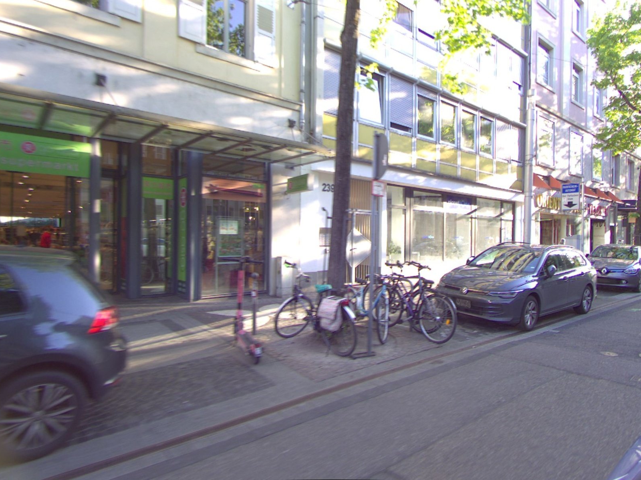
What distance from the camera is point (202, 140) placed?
27.7 feet

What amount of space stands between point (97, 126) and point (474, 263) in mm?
7768

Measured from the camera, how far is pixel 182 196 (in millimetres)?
8866

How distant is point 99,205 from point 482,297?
320 inches

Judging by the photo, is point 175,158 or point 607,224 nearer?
point 175,158

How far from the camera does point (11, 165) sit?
22.4 feet

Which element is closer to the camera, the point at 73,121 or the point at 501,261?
the point at 73,121

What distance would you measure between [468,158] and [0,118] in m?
13.5

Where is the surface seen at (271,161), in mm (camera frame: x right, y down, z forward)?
(-1181, -1802, 9550)

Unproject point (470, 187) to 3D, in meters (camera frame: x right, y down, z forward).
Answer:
(5.52, -1.86, 14.38)

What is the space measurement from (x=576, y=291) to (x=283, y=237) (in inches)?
254

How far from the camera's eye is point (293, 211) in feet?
32.5

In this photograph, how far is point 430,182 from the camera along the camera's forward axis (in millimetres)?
12872

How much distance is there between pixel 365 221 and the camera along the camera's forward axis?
41.4 ft

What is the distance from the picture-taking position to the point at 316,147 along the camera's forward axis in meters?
8.06

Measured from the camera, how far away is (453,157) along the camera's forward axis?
14.2 metres

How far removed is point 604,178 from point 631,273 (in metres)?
15.5

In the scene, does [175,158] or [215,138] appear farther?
[175,158]

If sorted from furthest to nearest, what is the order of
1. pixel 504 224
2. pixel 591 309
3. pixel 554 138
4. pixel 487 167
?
pixel 554 138 > pixel 504 224 > pixel 487 167 > pixel 591 309

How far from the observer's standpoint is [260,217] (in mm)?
9583

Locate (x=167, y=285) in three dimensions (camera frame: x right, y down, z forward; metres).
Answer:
(-3.50, 1.00, 9.27)

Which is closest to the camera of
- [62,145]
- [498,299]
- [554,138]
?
[498,299]

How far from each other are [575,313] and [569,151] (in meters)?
15.9
